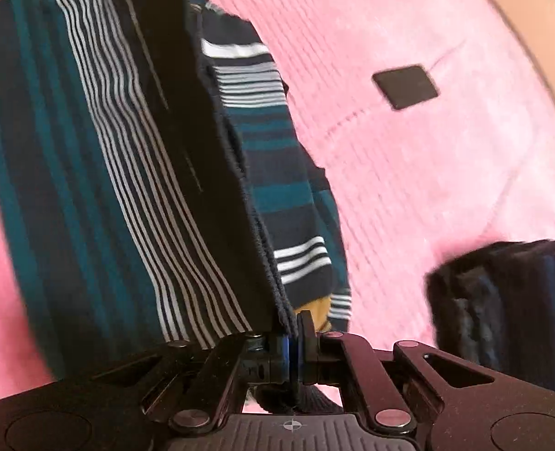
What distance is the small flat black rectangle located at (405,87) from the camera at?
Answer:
Roughly 21.6 inches.
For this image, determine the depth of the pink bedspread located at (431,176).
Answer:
Roughly 20.2 inches.
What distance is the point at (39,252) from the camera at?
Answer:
Roughly 9.6 inches.
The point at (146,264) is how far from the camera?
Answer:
Roughly 11.3 inches.
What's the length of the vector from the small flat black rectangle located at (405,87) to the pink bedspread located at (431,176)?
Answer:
Roughly 6.8 inches.
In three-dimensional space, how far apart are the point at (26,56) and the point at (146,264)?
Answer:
Roughly 9.6 inches.
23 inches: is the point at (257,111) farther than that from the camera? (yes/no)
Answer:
No.
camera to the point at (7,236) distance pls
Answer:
Roughly 9.7 inches.
